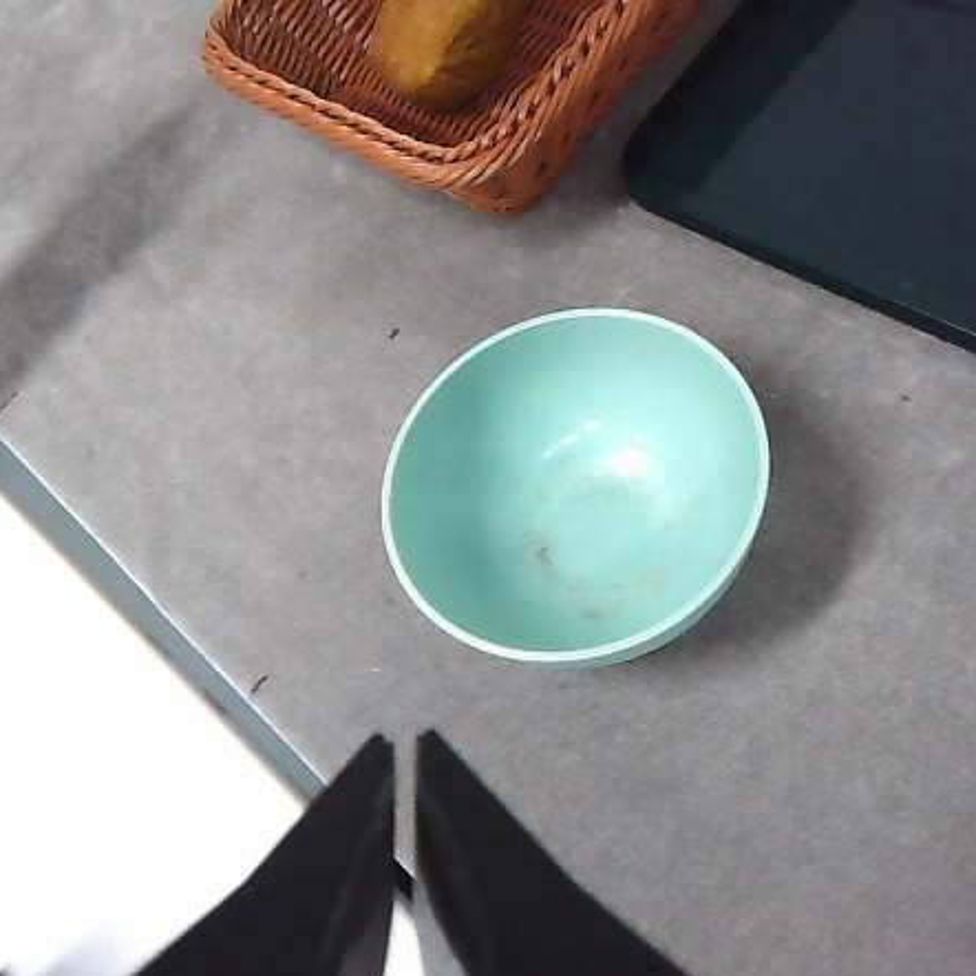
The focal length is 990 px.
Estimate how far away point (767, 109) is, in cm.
39.2
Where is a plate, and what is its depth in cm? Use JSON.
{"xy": [913, 155], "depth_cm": 36.0}
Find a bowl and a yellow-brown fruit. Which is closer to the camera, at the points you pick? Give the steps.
Bowl: pixel (579, 489), depth ~ 36.4 cm
Yellow-brown fruit: pixel (449, 45), depth ~ 41.1 cm
Depths: 36.4 < 41.1
Closer: bowl
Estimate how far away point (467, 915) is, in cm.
8.2
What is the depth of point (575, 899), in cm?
8.2
